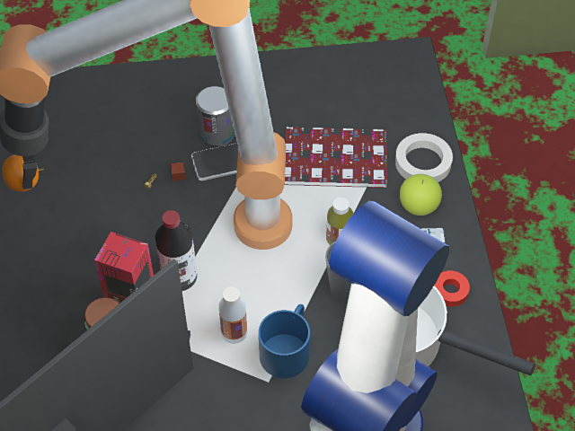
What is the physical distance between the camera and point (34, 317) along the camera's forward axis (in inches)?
82.15

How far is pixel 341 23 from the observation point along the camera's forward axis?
3687 mm

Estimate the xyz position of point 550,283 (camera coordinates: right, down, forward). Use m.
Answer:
(0.723, 0.187, 3.115)

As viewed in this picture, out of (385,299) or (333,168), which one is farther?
(333,168)

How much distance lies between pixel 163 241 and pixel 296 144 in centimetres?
42.9

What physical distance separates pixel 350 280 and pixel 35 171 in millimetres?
784

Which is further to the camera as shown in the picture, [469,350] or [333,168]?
[333,168]

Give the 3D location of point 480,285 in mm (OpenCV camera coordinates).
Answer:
(362, 132, 2125)

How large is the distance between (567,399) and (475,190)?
27.11 inches

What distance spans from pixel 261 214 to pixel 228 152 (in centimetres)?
23.6

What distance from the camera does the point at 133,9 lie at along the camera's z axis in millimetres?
1709

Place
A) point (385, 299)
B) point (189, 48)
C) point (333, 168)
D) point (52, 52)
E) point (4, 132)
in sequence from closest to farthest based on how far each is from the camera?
point (385, 299), point (52, 52), point (4, 132), point (333, 168), point (189, 48)

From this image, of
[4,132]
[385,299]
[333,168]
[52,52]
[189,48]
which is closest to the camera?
[385,299]

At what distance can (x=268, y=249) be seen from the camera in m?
2.167

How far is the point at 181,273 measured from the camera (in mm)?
2068

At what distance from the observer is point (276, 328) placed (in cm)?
203.6

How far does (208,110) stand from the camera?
2.229 meters

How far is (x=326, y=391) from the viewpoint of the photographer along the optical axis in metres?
1.459

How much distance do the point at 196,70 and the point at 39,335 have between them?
2.291 ft

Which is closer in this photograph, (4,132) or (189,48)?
(4,132)

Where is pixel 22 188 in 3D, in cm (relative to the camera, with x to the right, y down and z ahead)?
(-48.4, -5.0, 206.4)

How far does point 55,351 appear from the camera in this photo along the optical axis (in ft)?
6.712

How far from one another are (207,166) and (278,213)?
0.215 meters
